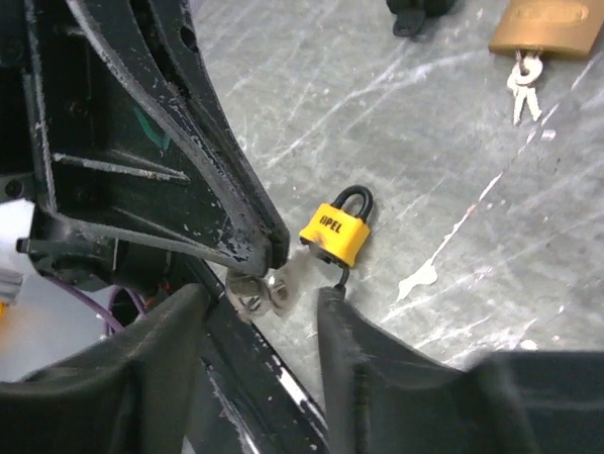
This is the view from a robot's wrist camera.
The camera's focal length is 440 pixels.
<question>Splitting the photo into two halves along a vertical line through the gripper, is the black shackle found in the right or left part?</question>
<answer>right</answer>
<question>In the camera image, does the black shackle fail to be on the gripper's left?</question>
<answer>yes</answer>
